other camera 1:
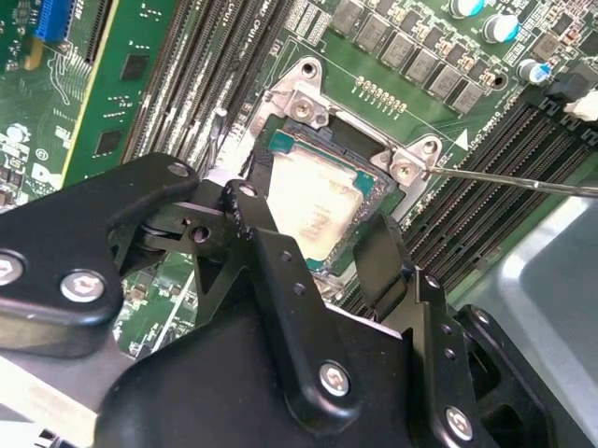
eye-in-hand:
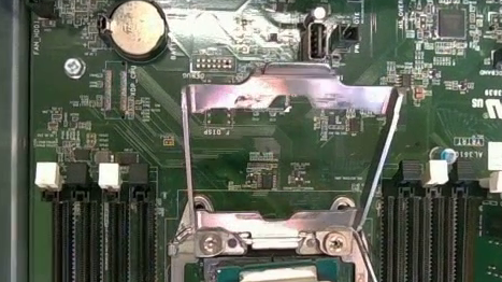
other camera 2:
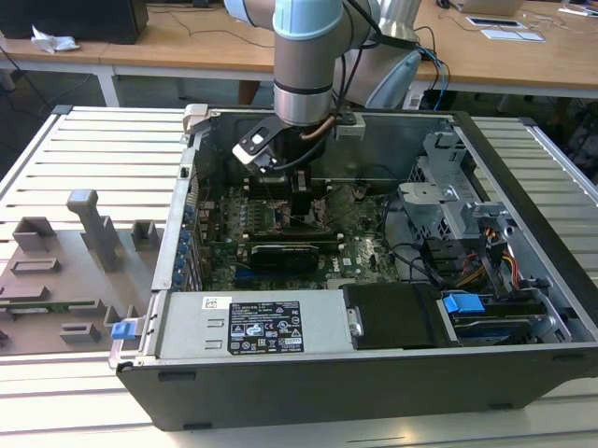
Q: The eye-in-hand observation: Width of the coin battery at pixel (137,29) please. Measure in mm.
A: 23 millimeters.
